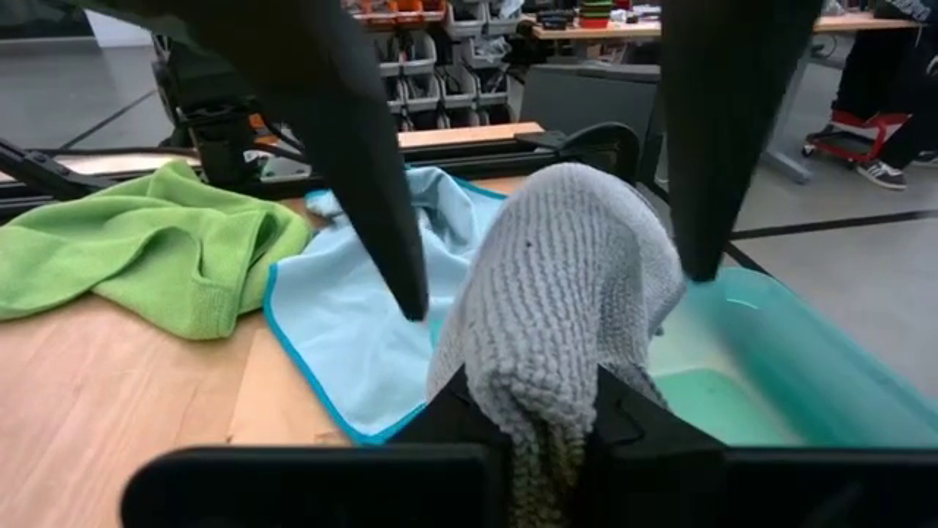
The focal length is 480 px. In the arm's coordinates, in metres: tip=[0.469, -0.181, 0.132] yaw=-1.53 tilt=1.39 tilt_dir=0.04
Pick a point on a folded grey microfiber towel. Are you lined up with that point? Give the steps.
Folded grey microfiber towel: pixel (564, 286)
Spot straight below the gripper: (517, 345)
Gap right in the picture ≈ 0.008 m
Gap up in the picture ≈ -0.011 m, ignoring height (the point only appears above the landing spot because of the viewpoint)
Picture right, in the arm's axes = (cos(yaw), sin(yaw)) = (cos(-1.53), sin(-1.53)) = (0.041, -0.999)
Picture up, in the arm's axes = (-sin(yaw), cos(yaw)) = (0.999, 0.041)
Move = gap right × picture right + gap up × picture up = 0.008 × (0.041, -0.999) + (-0.011) × (0.999, 0.041) = (-0.011, -0.008) m
Goal = tip + move = (0.469, -0.181) + (-0.011, -0.008) = (0.458, -0.189) m
Distance to move = √((-0.011)² + (-0.008)²) = 0.014 m
Lined up (within 0.02 m)? 0.014 < 0.02, so yes
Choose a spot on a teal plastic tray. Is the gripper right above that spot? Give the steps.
Teal plastic tray: pixel (762, 365)
Spot straight below the gripper: (517, 345)
Gap right in the picture ≈ 0.151 m
Gap up in the picture ≈ 0.113 m, ignoring height (the point only appears below the landing spot because of the viewpoint)
Picture right, in the arm's axes = (cos(yaw), sin(yaw)) = (cos(-1.53), sin(-1.53)) = (0.041, -0.999)
Picture up, in the arm's axes = (-sin(yaw), cos(yaw)) = (0.999, 0.041)
Move = gap right × picture right + gap up × picture up = 0.151 × (0.041, -0.999) + 0.113 × (0.999, 0.041) = (0.119, -0.146) m
Goal = tip + move = (0.469, -0.181) + (0.119, -0.146) = (0.588, -0.327) m
Distance to move = √(0.119² + (-0.146)²) = 0.188 m
Lined up (within 0.02 m)? 0.188 ≥ 0.02, so no
